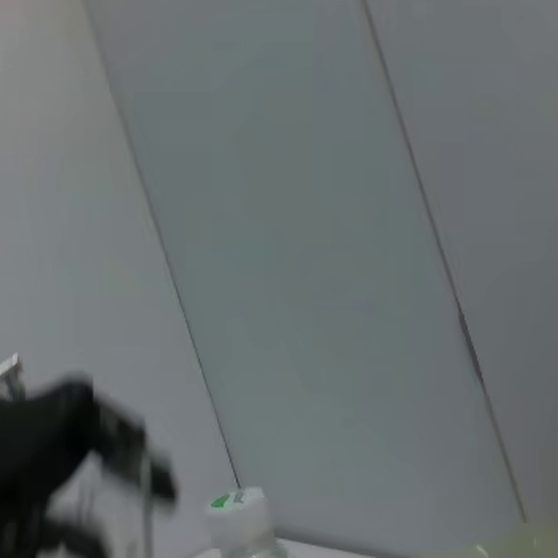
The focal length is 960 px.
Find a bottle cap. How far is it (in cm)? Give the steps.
Position in the image: (236, 515)
Endpoints: (210, 528), (266, 507)
Size in the image = sqrt((266 - 210)**2 + (528 - 507)**2) = 60 px
True size ~ 2.9 cm
Depth = focal length * true size / size in the image = 960 * 2.9 / 60 = 46.4 cm
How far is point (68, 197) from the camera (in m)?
0.944
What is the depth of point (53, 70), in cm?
95.1
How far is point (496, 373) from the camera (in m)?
0.654
